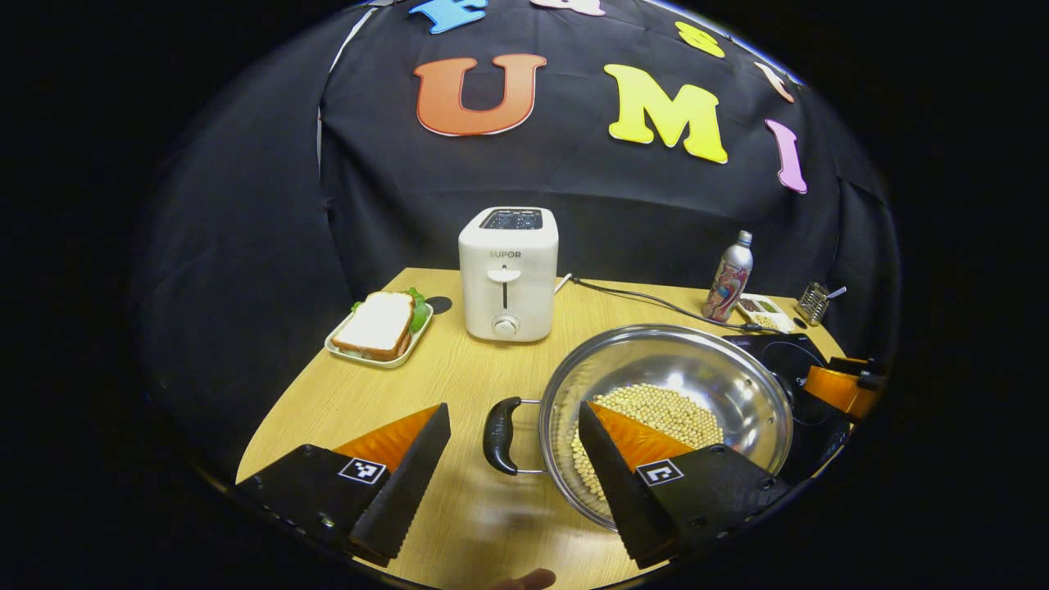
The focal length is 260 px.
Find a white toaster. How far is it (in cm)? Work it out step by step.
Pixel: (508, 238)
Edge pixels: (461, 272), (556, 275)
Size in the image = sqrt((556 - 461)^2 + (275 - 272)^2) = 95 px
True size ≈ 11.0 cm
Distance = focal length * true size / size in the image = 260 * 11.0 / 95 = 30.1 cm
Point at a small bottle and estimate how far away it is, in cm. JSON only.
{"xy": [737, 259], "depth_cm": 31.9}
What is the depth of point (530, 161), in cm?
48.9
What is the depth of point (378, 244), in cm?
56.1
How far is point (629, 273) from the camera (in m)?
0.622
